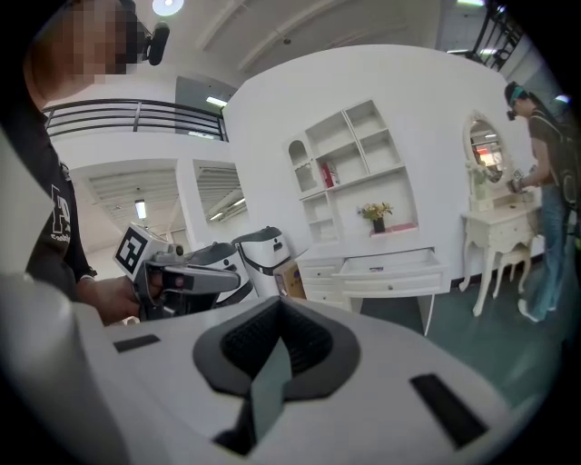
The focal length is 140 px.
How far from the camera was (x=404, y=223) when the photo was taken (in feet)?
3.428

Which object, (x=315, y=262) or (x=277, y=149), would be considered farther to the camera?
(x=277, y=149)

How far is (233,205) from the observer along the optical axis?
4760 mm

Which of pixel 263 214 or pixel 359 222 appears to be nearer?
pixel 359 222

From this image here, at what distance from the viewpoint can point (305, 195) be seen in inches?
52.18

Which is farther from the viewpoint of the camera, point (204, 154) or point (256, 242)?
point (204, 154)

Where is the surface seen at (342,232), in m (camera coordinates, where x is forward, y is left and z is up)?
(1.353, -0.596, -0.014)

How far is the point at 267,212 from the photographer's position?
1.993 m

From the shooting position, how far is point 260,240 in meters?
1.415

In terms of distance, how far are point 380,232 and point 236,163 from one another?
2.326 m

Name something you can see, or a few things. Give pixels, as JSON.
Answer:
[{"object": "open drawer", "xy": [392, 268]}]

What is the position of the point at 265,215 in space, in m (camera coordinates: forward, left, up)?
(2.028, 0.290, 0.237)

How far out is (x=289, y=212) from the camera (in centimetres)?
176.3

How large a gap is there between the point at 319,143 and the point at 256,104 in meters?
1.295

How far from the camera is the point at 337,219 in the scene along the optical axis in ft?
4.265

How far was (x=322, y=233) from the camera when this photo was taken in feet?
5.148

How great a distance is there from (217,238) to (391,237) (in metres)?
6.625

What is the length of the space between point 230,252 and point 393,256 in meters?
1.212
